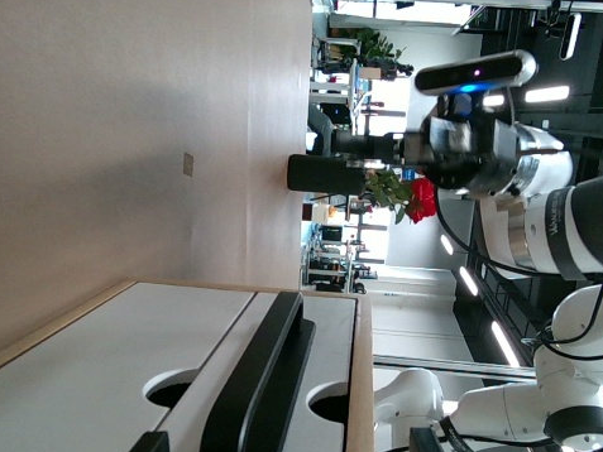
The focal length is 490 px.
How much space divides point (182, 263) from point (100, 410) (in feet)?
1.088

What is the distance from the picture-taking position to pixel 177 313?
1.131ft

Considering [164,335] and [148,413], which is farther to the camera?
[164,335]

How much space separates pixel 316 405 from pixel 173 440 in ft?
0.242

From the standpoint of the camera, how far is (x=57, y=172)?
0.319 m

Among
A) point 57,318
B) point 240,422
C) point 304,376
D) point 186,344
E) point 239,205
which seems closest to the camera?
point 240,422

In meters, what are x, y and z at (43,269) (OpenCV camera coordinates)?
(-0.161, 0.028, 0.311)

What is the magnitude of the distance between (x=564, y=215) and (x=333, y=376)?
37.4 centimetres

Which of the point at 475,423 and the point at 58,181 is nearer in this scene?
the point at 58,181

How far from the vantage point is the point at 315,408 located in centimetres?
24.1

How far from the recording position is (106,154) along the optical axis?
1.238 ft

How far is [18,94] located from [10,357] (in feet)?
0.481

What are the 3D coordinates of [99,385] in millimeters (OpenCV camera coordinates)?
(-103, 82, 249)

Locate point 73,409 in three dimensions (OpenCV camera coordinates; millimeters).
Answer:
(-106, 86, 227)

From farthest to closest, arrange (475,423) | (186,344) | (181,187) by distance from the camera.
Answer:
(475,423)
(181,187)
(186,344)

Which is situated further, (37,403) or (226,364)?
(226,364)

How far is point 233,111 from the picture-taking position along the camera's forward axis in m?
0.719

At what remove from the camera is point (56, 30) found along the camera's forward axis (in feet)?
1.019

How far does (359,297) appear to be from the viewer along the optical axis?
0.389 m

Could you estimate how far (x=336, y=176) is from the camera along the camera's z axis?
118.8 centimetres

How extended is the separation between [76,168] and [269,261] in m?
0.770

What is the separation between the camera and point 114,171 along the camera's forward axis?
389 mm

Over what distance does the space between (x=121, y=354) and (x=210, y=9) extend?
1.465 feet
